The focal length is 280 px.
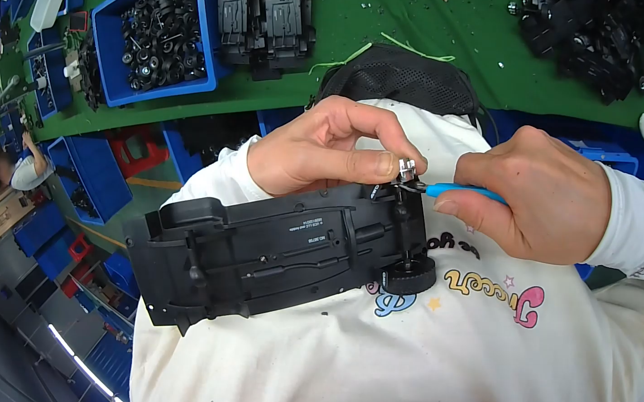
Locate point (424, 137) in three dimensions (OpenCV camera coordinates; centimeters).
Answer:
(11.7, -7.1, 29.8)

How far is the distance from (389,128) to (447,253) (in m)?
0.102

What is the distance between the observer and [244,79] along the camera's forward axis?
605 millimetres

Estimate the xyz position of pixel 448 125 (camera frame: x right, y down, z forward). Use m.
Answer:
(0.158, -0.090, 0.315)

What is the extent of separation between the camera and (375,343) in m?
0.157

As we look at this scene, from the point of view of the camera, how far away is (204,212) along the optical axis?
159 mm

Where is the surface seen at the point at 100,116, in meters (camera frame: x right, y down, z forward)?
(-0.936, -0.324, 0.863)

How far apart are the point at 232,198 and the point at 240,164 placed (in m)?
0.033

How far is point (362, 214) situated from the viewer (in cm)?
17.6

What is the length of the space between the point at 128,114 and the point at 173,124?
9.42 inches

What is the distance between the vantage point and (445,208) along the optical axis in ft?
0.481

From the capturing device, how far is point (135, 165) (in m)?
1.984

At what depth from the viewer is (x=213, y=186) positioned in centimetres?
22.5

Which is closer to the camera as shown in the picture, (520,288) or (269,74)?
(520,288)

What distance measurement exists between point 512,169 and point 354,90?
0.306m

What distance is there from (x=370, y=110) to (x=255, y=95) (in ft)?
1.674

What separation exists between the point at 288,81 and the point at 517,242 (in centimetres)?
56.9

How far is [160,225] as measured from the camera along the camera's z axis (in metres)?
0.141

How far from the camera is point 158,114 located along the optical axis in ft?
2.550
